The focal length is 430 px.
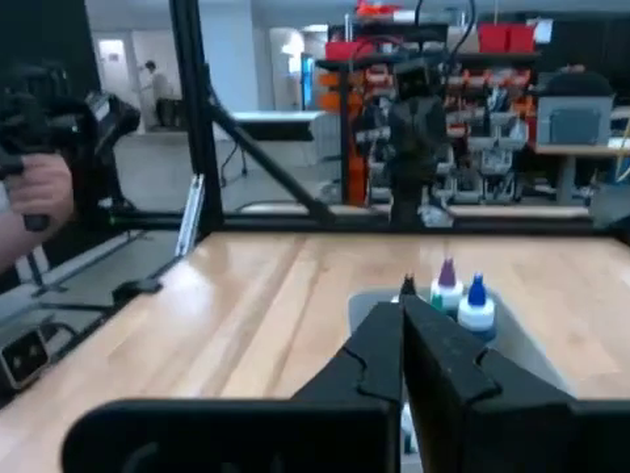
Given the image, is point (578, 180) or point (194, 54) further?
point (578, 180)

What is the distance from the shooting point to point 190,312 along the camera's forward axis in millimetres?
537

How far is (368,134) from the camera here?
582 millimetres

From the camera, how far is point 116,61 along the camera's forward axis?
4262mm

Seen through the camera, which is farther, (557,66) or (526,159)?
(557,66)

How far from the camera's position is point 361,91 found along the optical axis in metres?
2.340

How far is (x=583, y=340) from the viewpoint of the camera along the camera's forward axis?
0.425m

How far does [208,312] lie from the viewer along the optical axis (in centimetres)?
53.4

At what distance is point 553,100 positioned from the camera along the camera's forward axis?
200.8 centimetres

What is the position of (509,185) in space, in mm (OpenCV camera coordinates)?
(1032, -268, 2156)

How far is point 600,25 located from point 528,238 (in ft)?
14.565

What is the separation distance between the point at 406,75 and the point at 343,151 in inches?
81.09

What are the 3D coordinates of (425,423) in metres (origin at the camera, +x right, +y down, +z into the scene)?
(0.021, 0.035, 0.077)

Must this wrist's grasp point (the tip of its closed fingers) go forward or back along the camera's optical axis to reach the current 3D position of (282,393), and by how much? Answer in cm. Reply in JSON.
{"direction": "forward", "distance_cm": 27.9}

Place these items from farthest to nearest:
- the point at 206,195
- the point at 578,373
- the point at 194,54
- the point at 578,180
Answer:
the point at 578,180
the point at 206,195
the point at 194,54
the point at 578,373

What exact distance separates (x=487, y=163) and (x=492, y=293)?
193.6cm

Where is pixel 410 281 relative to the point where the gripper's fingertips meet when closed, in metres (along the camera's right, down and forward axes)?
(0.052, 0.016, 0.216)

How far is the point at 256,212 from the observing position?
2.800 ft

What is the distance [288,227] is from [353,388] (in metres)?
0.726

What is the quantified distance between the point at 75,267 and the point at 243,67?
288.3 cm

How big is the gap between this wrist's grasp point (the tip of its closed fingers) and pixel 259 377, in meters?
0.333

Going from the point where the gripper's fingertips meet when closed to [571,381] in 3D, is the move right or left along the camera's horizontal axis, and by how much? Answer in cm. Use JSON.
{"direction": "right", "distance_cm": 21.6}

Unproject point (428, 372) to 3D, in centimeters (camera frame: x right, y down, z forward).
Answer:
(2.0, 2.4, 7.3)

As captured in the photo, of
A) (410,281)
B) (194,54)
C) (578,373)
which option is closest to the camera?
(410,281)

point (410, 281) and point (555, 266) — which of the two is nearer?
point (410, 281)

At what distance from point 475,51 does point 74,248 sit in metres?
2.651

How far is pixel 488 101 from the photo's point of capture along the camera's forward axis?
2052 mm
